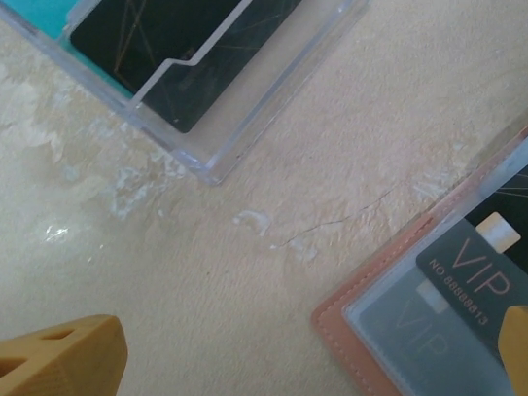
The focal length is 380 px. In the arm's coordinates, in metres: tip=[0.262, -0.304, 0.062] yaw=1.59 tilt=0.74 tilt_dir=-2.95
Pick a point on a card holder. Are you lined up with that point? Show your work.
Card holder: at (416, 360)
Going straight down, the gripper lands at: (327, 316)
Error right in the picture ~ 0.030 m
Error up in the picture ~ -0.013 m
Picture right, in the arm's axes = (cos(yaw), sin(yaw)) = (cos(1.59), sin(1.59)) = (-0.019, 1.000)
Picture up, in the arm's axes = (-sin(yaw), cos(yaw)) = (-1.000, -0.019)
Move = error right * picture right + error up * picture up = 0.030 * (-0.019, 1.000) + (-0.013) * (-1.000, -0.019) = (0.012, 0.030) m
Target = tip + move = (0.262, -0.304) + (0.012, 0.030) = (0.274, -0.274) m
Distance to move = sqrt(0.012**2 + 0.030**2) = 0.032 m
Lined up (within 0.02 m)? 0.032 >= 0.02, so no
